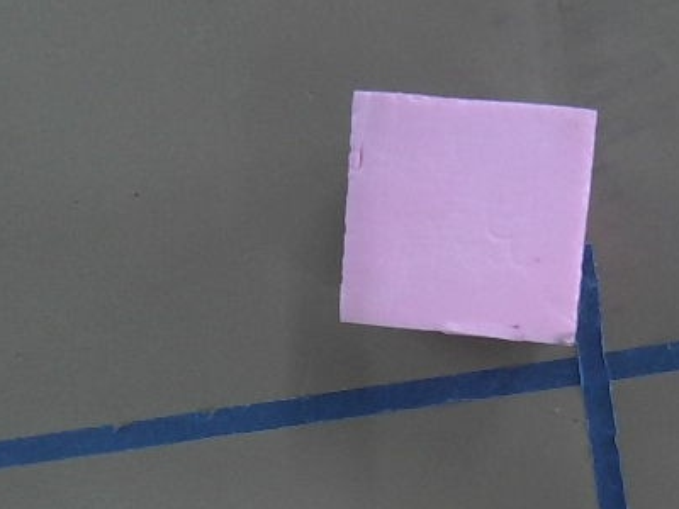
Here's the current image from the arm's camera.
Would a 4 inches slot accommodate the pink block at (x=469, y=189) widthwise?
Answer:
yep
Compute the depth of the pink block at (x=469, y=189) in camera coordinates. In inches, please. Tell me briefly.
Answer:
7.8 inches or so.
